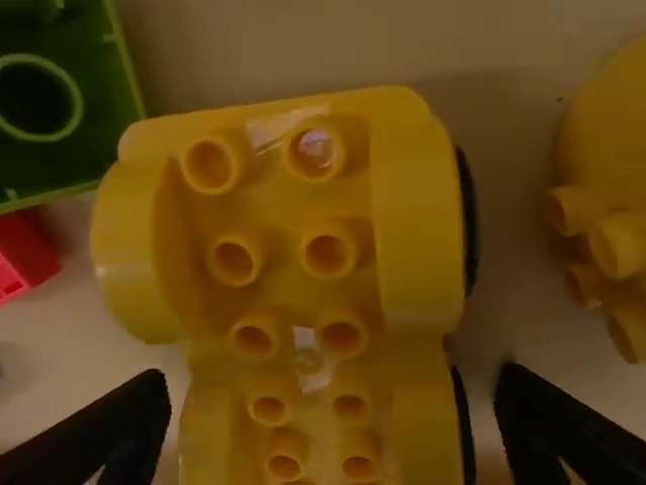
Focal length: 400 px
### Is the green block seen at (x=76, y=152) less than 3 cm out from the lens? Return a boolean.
False

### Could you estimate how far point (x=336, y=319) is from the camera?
Its depth is about 0.066 m.

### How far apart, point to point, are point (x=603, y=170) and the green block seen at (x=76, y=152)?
About 0.094 m.

